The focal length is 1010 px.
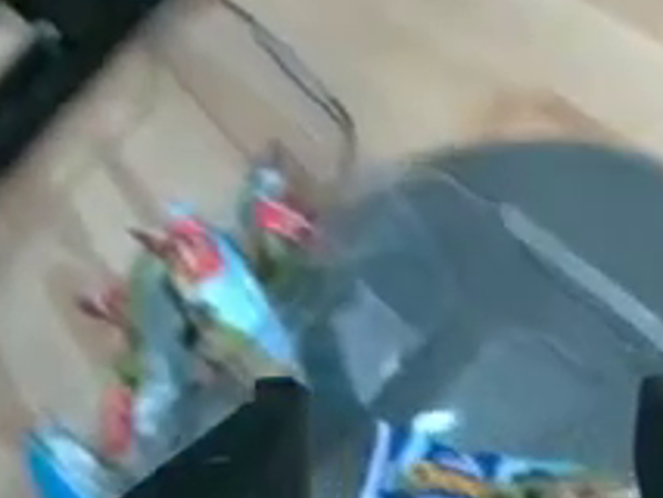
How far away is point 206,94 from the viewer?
608 millimetres

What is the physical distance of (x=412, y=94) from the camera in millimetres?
512

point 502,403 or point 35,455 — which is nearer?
point 502,403

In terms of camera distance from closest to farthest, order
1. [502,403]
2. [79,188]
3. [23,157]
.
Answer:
[502,403] → [79,188] → [23,157]

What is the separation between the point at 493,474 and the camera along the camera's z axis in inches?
13.61

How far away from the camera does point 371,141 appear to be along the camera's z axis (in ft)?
1.678

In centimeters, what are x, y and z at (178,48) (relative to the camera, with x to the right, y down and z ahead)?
(-9.5, -12.6, 64.9)

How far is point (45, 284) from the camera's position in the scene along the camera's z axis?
61.0 cm

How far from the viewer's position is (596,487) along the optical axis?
32.7cm

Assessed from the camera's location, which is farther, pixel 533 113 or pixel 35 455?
pixel 35 455

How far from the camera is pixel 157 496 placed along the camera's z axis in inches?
3.05

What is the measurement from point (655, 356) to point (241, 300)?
0.585ft

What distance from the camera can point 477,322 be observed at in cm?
42.3

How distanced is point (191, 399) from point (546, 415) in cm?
16.9

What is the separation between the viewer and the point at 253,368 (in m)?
0.438

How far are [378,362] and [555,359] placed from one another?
0.270 feet

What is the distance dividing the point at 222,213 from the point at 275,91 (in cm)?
7.8

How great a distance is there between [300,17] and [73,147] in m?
0.176

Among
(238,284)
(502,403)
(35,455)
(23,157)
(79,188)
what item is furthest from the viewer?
(23,157)

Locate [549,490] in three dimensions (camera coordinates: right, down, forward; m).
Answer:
(0.072, 0.080, 0.331)

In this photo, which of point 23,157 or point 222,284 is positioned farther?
point 23,157

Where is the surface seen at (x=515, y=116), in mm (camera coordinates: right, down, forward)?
(85, -61, 466)

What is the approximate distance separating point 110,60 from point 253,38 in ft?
0.416
